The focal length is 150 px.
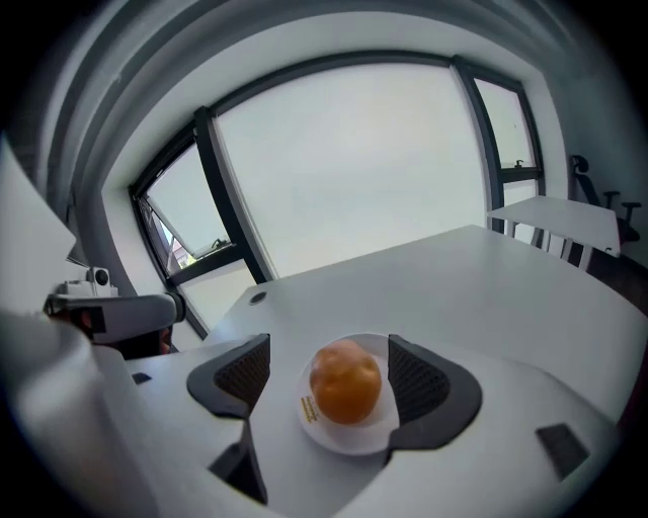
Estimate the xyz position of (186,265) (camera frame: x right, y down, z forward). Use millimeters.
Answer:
(-1045, 56, 910)

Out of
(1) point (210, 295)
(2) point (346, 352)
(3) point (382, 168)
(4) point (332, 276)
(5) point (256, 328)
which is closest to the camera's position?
(2) point (346, 352)

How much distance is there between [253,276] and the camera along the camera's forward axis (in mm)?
862

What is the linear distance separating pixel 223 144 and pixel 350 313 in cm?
104.3

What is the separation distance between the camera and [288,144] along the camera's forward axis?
0.69m

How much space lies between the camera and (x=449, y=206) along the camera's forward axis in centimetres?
78.8

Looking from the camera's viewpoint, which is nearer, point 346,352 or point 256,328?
point 346,352

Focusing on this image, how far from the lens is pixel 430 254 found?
0.37m

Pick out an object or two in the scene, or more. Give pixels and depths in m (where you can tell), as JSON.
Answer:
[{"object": "plate", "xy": [344, 441]}, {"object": "orange food", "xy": [346, 380], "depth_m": 0.115}]

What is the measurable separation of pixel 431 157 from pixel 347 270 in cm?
86.3

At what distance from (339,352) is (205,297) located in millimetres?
1353

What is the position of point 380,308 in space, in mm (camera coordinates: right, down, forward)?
(97, 91, 262)

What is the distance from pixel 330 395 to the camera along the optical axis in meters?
0.11

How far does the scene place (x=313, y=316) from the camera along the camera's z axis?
0.30 meters

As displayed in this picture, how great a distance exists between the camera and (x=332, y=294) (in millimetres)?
351

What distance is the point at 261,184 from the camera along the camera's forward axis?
0.77m

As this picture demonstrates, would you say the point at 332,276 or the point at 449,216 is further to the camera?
the point at 449,216

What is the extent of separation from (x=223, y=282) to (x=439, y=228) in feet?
4.95
